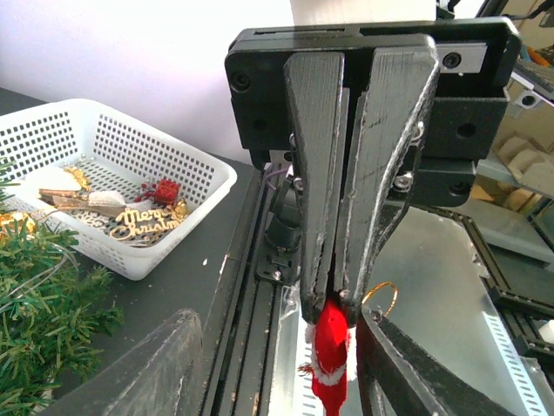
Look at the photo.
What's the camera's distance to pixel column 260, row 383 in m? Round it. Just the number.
0.43
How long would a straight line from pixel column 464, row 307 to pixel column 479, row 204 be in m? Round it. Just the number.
2.19
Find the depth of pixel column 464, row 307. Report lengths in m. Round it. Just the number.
0.65
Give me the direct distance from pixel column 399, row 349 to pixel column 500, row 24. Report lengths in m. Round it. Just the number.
0.11
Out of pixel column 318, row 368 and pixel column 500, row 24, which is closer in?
pixel column 318, row 368
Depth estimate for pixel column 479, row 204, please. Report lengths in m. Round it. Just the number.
2.51
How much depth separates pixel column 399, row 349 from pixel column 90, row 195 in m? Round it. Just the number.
0.49
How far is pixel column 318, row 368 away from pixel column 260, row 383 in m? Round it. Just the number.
0.39
